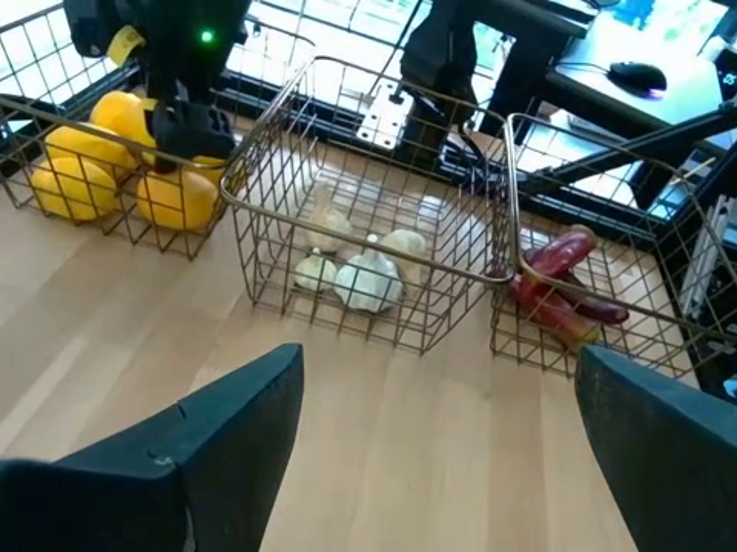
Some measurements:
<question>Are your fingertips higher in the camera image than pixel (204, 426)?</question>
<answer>yes</answer>
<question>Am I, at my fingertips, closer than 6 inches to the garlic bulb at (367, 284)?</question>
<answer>no</answer>
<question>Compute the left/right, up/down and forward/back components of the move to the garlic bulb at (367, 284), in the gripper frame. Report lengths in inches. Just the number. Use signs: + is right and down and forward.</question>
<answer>(-1.5, 3.9, 12.5)</answer>
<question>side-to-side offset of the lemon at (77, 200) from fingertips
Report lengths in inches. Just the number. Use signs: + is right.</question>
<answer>-11.1</answer>
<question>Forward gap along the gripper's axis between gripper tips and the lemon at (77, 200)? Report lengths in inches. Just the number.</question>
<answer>12.5</answer>
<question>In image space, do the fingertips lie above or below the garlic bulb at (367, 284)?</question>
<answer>below</answer>
